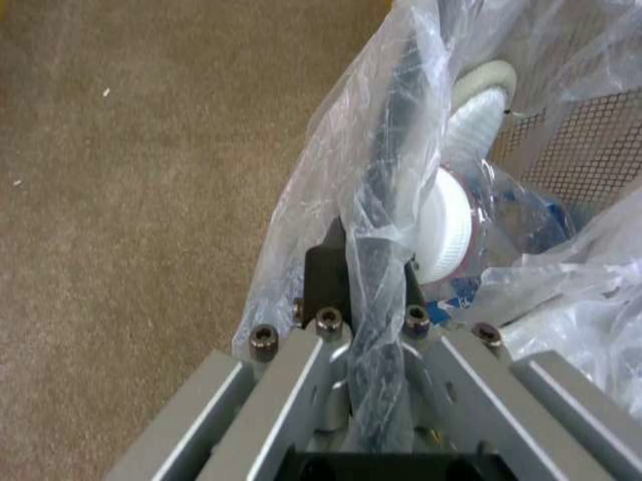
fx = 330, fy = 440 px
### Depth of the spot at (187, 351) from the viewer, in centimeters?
That's 40.3 centimeters.

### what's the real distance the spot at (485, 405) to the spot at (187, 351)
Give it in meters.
approx 0.395 meters

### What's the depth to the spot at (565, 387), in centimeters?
Roughly 7.2 centimeters.

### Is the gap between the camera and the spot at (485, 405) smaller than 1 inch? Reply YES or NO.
NO

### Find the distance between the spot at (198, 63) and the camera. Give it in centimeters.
I'd say 56.0 centimeters.

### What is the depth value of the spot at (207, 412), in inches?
Close to 2.7 inches.

